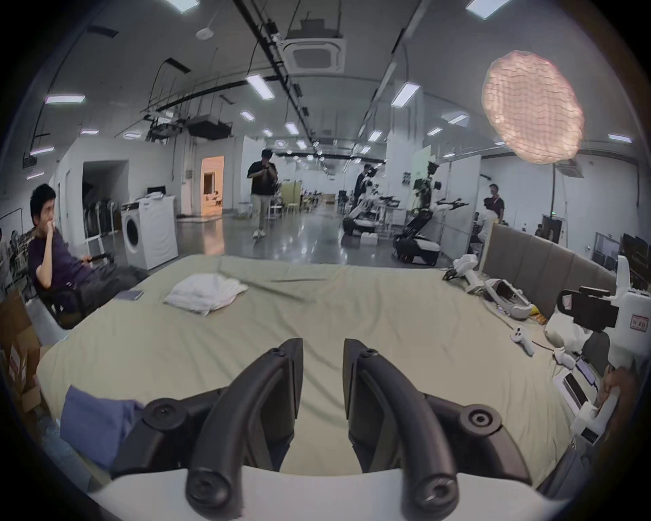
What depth does the camera see pixel <432, 162> at? Use m.
Answer: ~2.26 metres
depth of pixel <296, 187>
Use m.
Answer: ~6.22 metres
Estimate depth: pixel <162, 258>. Use m.
Answer: ~1.84 metres
What distance is pixel <212, 214> from the camera at? Use m.
Answer: ~5.83 metres
What's the range from the camera to pixel <321, 404>? Use m.
Answer: ~0.29 metres
Pixel <473, 202> or pixel <196, 316>: which one is farther away from the camera?
Answer: Pixel <473, 202>
